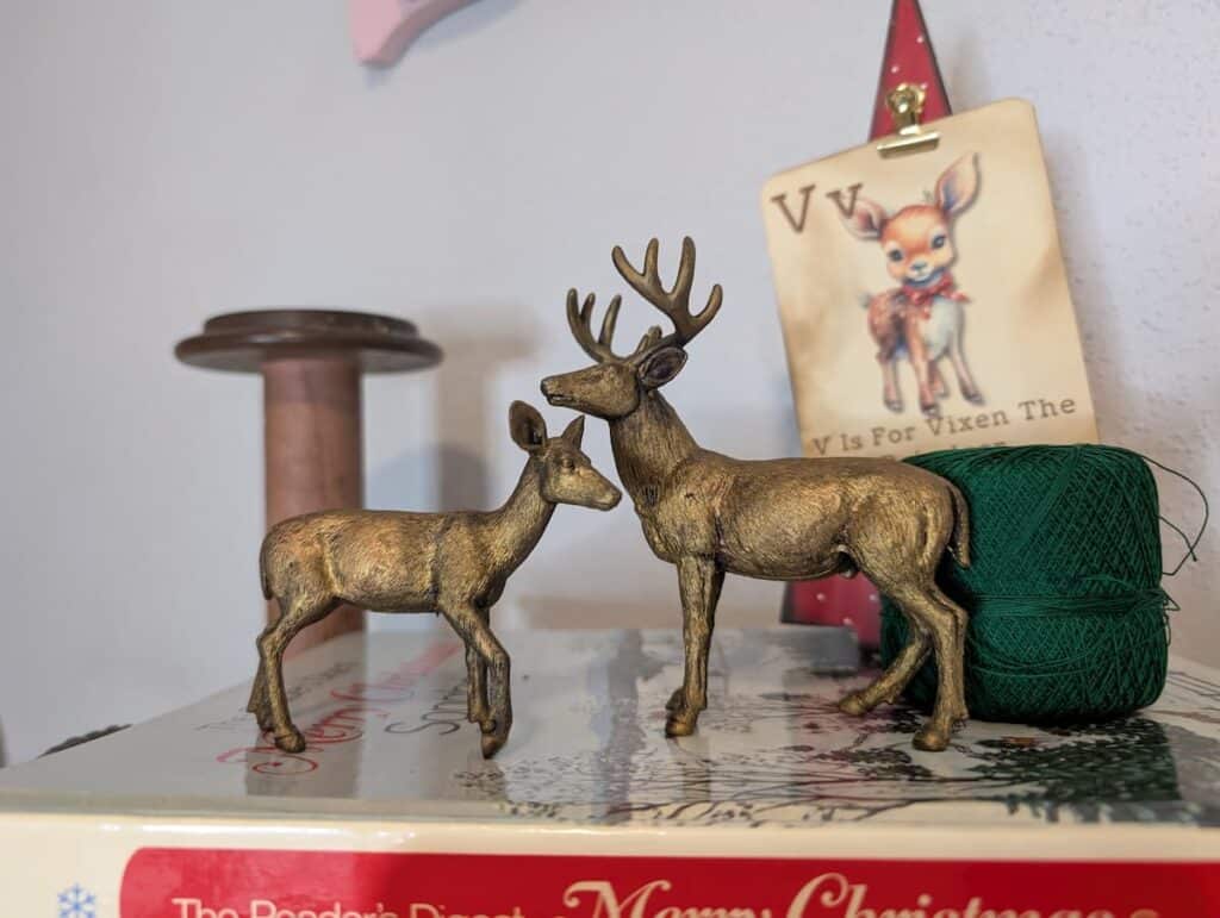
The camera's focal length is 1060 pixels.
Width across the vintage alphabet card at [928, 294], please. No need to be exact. Approx. 69 mm
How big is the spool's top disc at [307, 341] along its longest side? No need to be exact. Approx. 66 mm
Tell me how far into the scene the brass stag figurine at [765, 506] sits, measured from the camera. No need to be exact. Approx. 203 mm
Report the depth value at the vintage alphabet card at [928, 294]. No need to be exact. Approx. 252 mm
